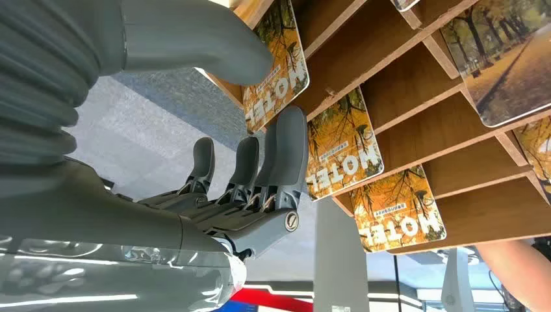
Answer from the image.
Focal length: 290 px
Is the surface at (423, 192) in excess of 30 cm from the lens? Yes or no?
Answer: no
